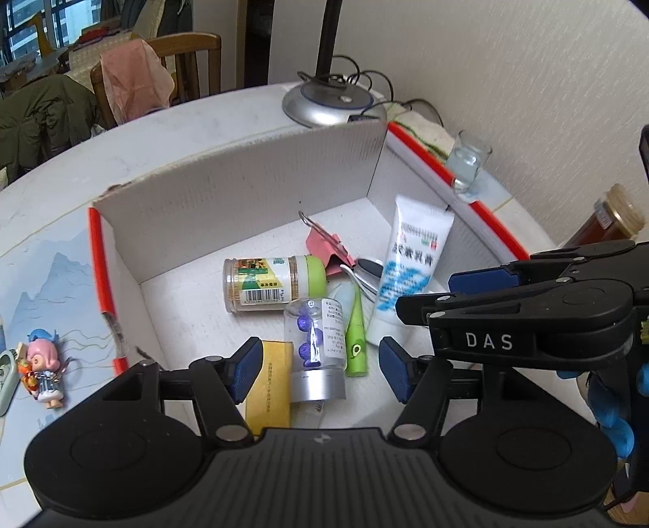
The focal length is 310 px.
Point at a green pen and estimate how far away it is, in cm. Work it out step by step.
Location: (355, 338)
Edge pixels: (355, 287), (356, 376)
Apparent size = √((356 - 355)² + (376 - 287)²) = 89 px
Real size ≈ 7.5 cm
Distance = focal length × real size / apparent size = 310 × 7.5 / 89 = 26.1 cm
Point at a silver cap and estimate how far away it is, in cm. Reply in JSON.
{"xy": [323, 384], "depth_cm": 17.7}
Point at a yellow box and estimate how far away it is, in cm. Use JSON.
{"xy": [269, 397], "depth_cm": 19.1}
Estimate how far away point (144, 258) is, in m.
0.234
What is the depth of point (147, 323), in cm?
21.8
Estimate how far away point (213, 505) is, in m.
0.038
